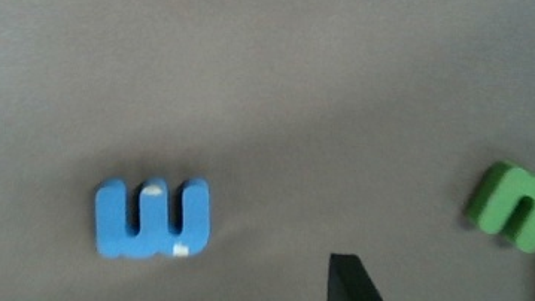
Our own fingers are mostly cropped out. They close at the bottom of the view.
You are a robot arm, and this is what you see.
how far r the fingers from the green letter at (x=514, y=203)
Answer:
About 11.7 cm from the green letter at (x=514, y=203).
